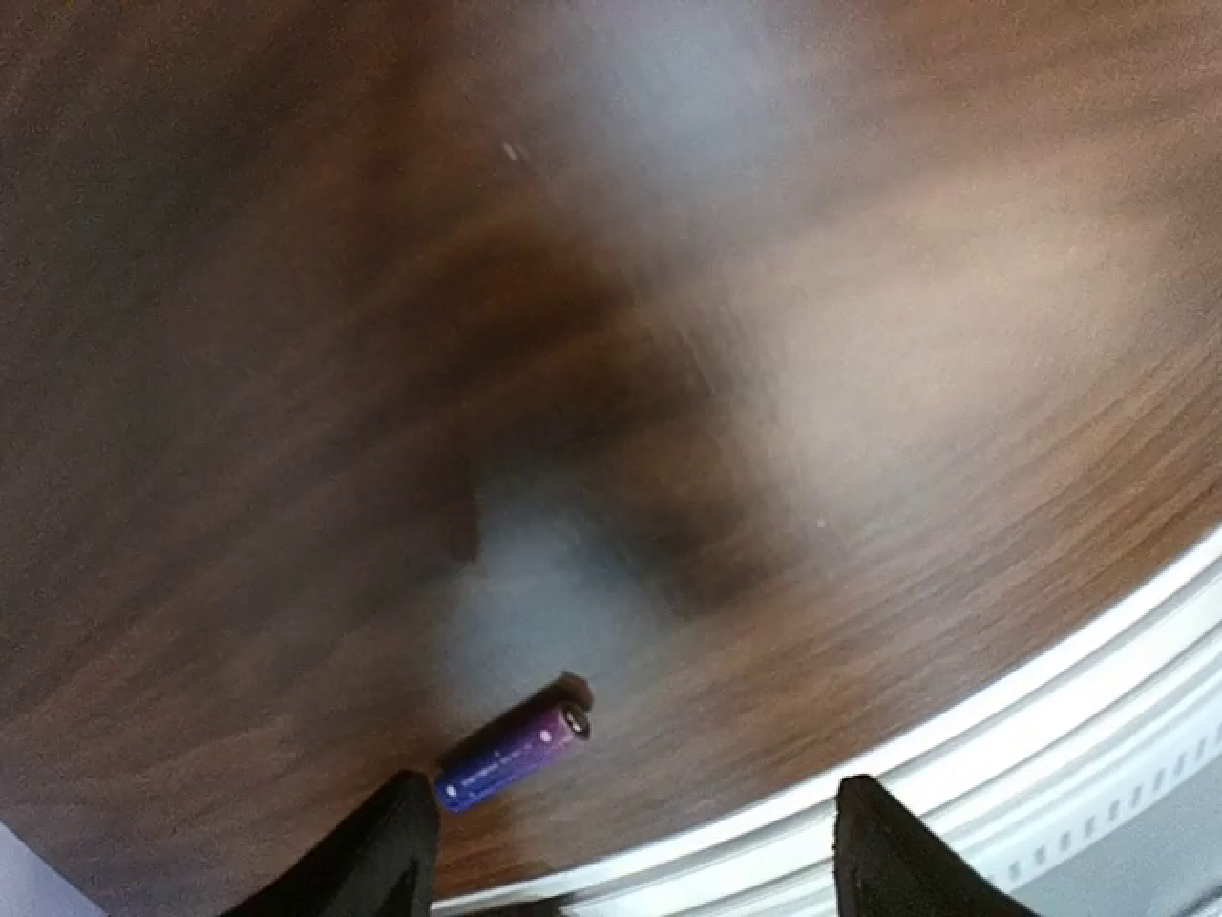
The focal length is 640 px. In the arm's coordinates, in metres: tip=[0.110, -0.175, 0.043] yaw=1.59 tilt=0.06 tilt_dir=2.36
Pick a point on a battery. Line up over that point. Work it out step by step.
Battery: pixel (545, 734)
Going straight down, the gripper lands at: (625, 661)
Error right in the picture ≈ -0.017 m
Error up in the picture ≈ -0.014 m
Picture right, in the arm's axes = (cos(yaw), sin(yaw)) = (cos(1.59), sin(1.59)) = (-0.019, 1.000)
Picture up, in the arm's axes = (-sin(yaw), cos(yaw)) = (-1.000, -0.019)
Move = error right · picture right + error up · picture up = -0.017 · (-0.019, 1.000) + (-0.014) · (-1.000, -0.019) = (0.014, -0.017) m
New position = tip + move = (0.110, -0.175) + (0.014, -0.017) = (0.124, -0.192) m
Length of the move = √(0.014² + (-0.017)²) = 0.022 m
Lined up to begin with (within 0.02 m)? 0.022 ≥ 0.02, so no
